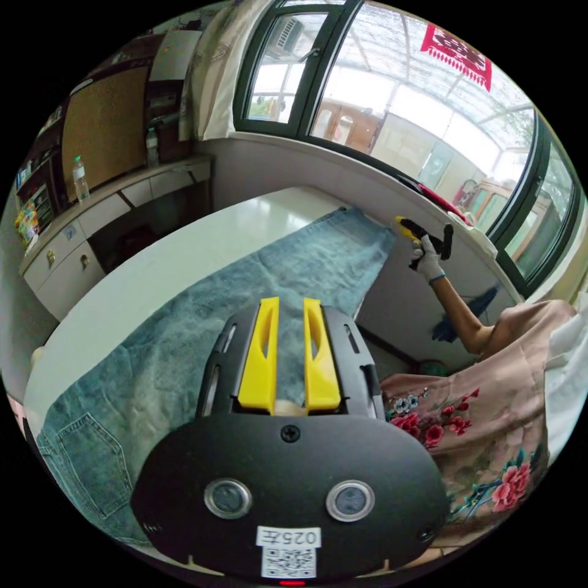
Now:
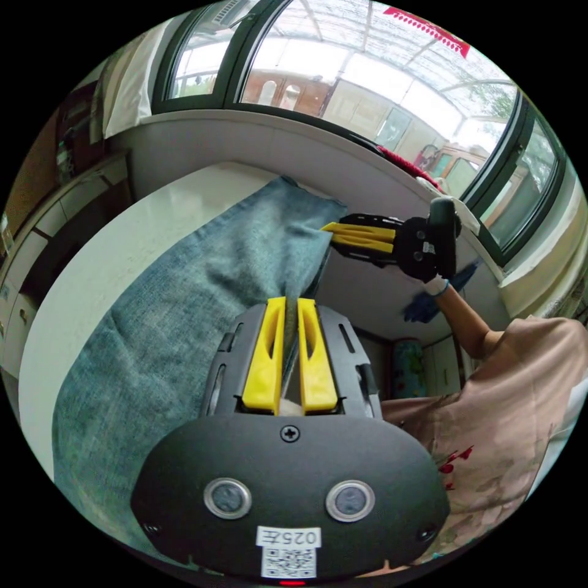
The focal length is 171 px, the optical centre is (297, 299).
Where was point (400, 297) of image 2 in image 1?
[430, 316]
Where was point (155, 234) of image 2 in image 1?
[275, 223]
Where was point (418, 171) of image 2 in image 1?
[449, 206]
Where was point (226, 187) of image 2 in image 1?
[312, 205]
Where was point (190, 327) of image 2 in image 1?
[311, 271]
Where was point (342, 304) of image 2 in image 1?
[378, 317]
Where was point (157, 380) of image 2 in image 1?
[292, 289]
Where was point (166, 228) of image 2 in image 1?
[282, 222]
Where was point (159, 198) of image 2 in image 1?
[267, 202]
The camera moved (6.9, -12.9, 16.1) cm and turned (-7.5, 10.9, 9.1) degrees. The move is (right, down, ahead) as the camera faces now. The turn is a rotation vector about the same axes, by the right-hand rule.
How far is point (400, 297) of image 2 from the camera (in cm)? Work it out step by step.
Match in image 1: (430, 316)
Lens distortion: too large to triangulate
Depth by eye ≈ 86.3 cm
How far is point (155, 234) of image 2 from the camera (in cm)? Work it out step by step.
Match in image 1: (275, 223)
Lens distortion: too large to triangulate
Depth by eye ≈ 21.9 cm
